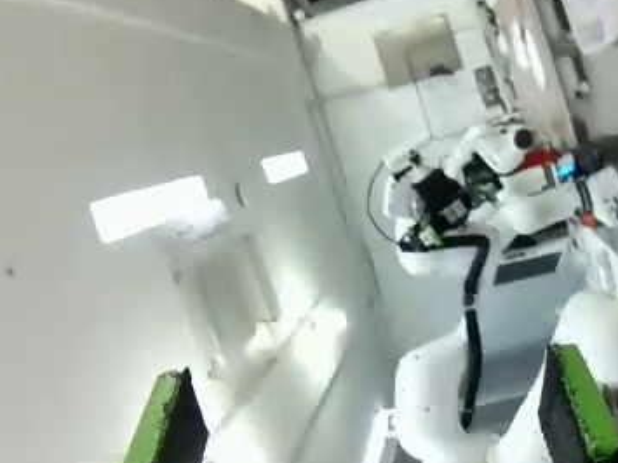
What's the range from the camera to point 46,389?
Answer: About 207.5 centimetres.
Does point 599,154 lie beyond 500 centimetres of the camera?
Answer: Nope.
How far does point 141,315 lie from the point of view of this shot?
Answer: About 271.5 centimetres.
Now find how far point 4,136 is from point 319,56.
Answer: About 413.8 centimetres.
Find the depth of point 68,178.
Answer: About 249.8 centimetres.
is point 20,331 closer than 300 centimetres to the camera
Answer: Yep.
